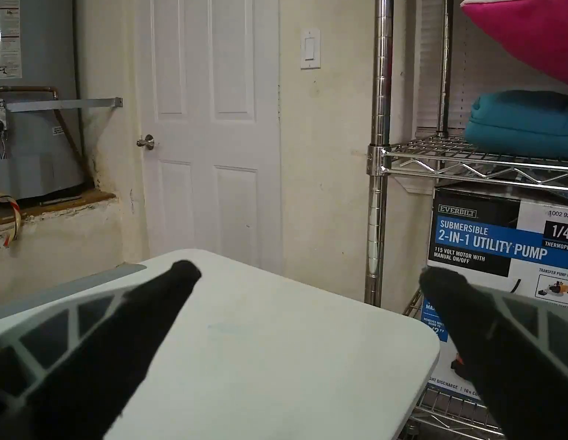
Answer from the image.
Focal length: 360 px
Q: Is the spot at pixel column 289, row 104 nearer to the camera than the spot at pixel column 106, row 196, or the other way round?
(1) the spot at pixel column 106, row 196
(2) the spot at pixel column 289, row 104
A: (2)
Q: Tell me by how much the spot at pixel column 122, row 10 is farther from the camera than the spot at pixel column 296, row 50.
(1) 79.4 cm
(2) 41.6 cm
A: (2)
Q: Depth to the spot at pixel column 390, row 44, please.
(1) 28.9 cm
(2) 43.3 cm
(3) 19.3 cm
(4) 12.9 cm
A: (2)
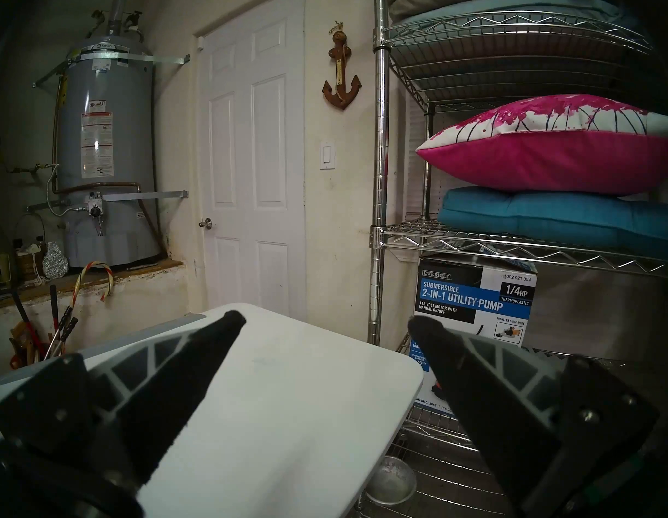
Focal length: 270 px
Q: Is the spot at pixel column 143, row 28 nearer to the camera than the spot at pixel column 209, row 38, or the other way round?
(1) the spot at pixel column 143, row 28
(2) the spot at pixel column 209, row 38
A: (2)
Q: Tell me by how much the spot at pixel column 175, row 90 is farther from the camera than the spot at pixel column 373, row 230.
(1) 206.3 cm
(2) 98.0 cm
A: (2)
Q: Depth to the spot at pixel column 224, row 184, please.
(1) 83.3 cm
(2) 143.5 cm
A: (2)
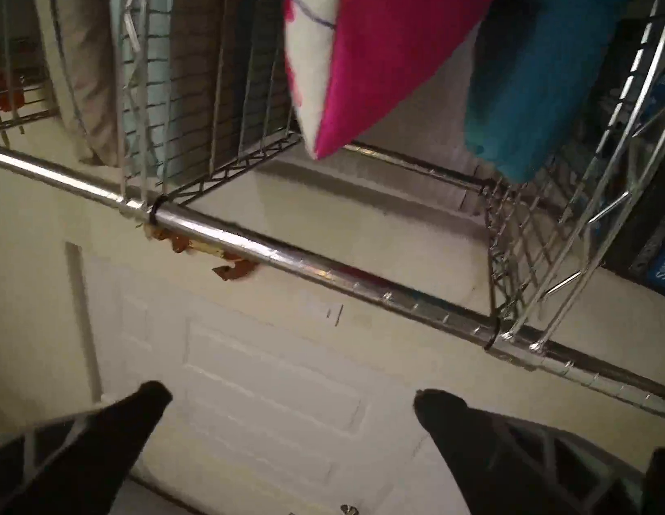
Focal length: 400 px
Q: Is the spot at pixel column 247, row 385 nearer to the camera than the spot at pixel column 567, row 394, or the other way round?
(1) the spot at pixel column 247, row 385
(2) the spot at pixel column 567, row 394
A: (2)
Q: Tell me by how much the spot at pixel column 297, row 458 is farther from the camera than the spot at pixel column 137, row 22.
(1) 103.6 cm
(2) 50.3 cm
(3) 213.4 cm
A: (1)
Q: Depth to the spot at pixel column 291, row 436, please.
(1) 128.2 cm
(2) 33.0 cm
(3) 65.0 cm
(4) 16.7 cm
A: (1)
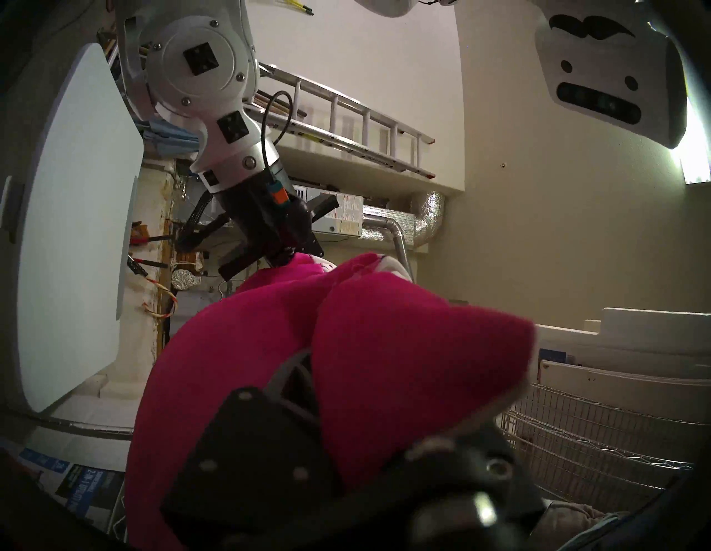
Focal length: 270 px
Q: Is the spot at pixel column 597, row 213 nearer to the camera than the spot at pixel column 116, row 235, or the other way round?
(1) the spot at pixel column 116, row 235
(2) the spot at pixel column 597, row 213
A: (1)
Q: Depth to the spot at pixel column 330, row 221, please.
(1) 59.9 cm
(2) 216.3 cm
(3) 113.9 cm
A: (2)
